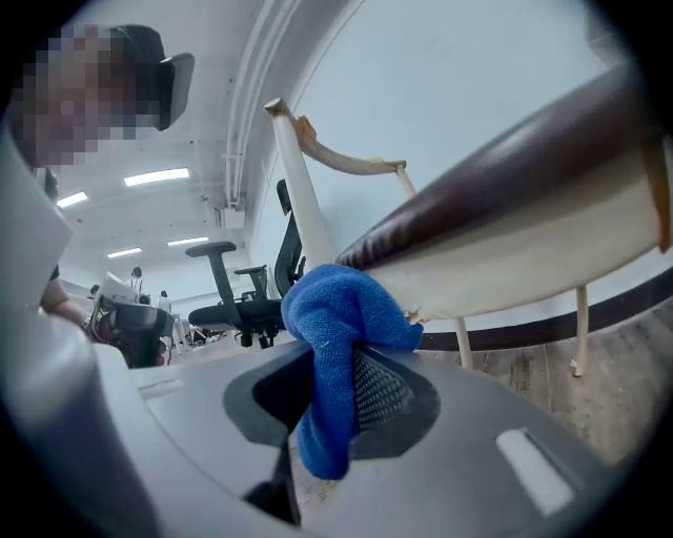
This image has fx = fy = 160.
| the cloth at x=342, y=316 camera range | 0.3 ft |
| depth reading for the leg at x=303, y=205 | 0.5 ft |
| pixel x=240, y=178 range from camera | 7.9 ft |
